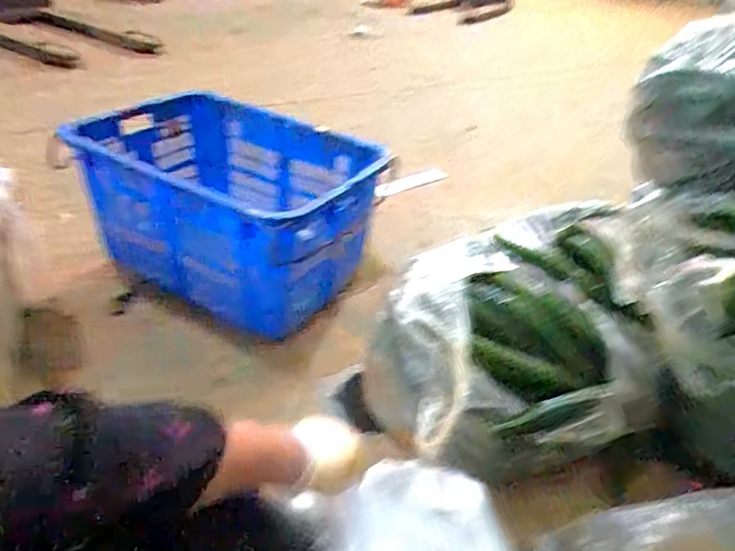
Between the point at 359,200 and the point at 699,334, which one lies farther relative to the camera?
the point at 359,200

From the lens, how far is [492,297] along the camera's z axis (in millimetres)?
790

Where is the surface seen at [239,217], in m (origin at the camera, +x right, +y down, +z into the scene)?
(-0.260, -0.118, 1.087)

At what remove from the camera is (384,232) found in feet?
5.82

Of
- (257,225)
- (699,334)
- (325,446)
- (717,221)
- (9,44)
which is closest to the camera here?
(325,446)

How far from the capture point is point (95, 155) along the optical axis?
1.15m

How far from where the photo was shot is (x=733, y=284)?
0.65 m

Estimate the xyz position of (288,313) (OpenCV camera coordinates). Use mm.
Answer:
(-185, 89, 1252)

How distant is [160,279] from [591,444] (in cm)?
97.6

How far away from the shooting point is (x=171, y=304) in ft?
4.11

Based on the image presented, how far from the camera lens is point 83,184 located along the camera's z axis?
1232 millimetres

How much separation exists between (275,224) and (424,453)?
1.762 feet

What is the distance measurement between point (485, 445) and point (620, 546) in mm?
217

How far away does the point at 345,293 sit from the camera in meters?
1.35

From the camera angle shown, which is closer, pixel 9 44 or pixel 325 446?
pixel 325 446

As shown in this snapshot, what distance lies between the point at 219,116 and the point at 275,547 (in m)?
1.06

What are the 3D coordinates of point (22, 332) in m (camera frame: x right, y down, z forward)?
(-0.753, 0.125, 1.171)

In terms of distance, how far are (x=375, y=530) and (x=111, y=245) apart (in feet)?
3.17

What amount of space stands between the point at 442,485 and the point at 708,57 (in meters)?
0.83

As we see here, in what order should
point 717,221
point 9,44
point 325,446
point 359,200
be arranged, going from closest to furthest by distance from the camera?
point 325,446, point 717,221, point 359,200, point 9,44

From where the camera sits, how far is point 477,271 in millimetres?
848

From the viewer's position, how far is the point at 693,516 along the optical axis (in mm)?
670

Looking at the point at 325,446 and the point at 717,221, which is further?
the point at 717,221
